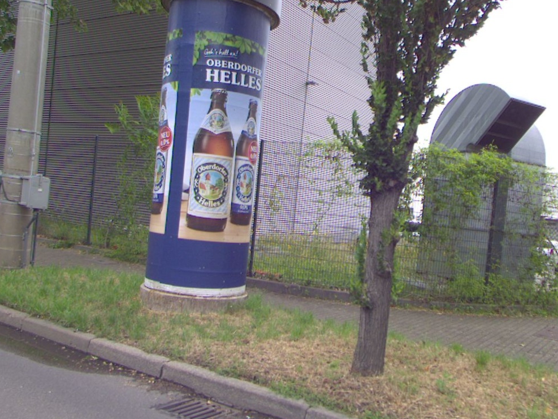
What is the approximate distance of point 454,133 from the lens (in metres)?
11.6

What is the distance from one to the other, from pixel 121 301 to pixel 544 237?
25.7 feet

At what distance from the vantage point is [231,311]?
7.27m

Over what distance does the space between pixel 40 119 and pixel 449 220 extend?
23.5 feet

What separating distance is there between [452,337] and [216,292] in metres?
3.44

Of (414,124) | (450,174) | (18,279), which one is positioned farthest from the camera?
(450,174)

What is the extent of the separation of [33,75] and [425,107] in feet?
22.9

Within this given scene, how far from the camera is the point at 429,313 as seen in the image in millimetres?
9440

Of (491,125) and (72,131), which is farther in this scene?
(72,131)

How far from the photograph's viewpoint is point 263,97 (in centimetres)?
775

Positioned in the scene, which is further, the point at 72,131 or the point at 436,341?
the point at 72,131

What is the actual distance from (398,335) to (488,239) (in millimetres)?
4303

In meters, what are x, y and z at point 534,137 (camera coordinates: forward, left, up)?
(12.34, -5.80, 1.56)

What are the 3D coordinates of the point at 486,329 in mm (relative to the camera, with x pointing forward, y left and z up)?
(8549, -3280, -1822)

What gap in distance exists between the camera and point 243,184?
290 inches

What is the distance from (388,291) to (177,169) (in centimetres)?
343

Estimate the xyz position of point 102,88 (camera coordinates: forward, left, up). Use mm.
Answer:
(18263, 5543, 3673)

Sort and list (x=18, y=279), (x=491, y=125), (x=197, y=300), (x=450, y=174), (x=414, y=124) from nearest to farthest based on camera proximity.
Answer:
(x=414, y=124) < (x=197, y=300) < (x=18, y=279) < (x=450, y=174) < (x=491, y=125)

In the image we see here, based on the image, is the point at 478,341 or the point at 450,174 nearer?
the point at 478,341

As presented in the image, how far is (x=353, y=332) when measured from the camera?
6943 millimetres

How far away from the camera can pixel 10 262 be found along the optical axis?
9234 mm

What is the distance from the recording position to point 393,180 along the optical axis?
477cm

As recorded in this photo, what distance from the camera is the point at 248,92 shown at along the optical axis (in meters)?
7.33
